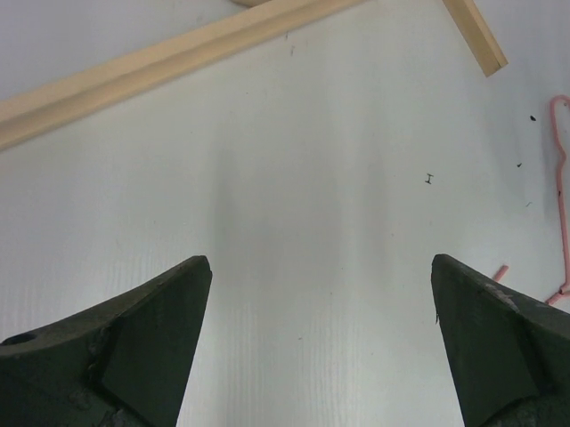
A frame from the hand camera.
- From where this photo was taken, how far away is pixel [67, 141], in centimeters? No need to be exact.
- approximately 33 centimeters
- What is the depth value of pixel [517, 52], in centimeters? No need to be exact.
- approximately 42 centimeters
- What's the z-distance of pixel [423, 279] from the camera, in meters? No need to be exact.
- approximately 0.36 meters
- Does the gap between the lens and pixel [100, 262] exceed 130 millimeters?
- yes
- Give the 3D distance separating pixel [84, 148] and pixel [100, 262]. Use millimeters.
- approximately 94 millimeters
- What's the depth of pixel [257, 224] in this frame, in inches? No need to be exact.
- approximately 13 inches
